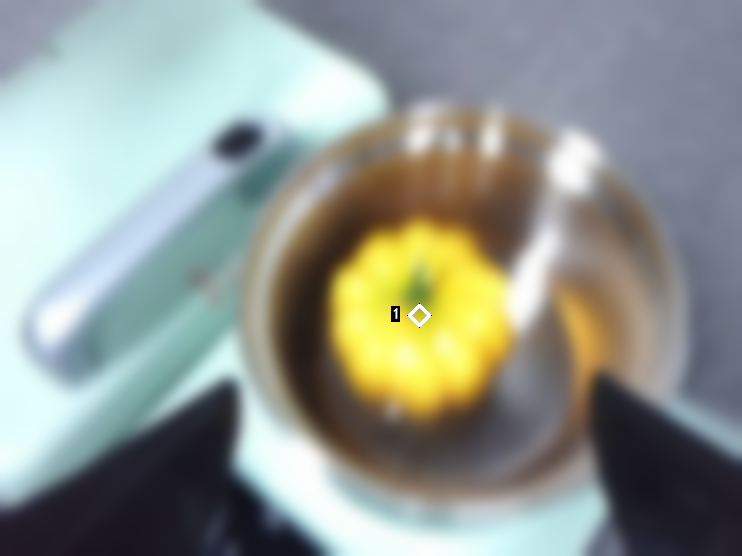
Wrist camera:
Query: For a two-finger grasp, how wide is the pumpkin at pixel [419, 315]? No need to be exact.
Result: 8cm
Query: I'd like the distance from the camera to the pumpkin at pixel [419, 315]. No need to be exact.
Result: 26cm
